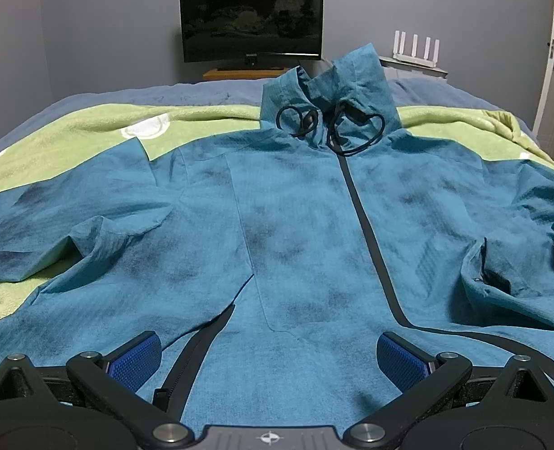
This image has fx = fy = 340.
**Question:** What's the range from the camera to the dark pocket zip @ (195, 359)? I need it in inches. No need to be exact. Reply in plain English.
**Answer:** The distance from the camera to the dark pocket zip @ (195, 359) is 9 inches.

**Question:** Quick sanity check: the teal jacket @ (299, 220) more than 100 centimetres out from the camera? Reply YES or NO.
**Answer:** NO

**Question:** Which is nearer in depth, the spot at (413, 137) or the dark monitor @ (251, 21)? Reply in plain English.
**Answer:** Of the spot at (413, 137) and the dark monitor @ (251, 21), the lower depth value goes to the spot at (413, 137).

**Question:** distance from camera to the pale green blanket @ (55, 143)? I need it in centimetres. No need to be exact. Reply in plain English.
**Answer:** The pale green blanket @ (55, 143) appears at a camera distance of 65 centimetres.

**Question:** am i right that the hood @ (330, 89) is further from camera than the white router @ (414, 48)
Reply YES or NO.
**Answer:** NO

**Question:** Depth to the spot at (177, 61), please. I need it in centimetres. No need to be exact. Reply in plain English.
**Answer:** In camera coordinates, the spot at (177, 61) has a depth of 197 centimetres.

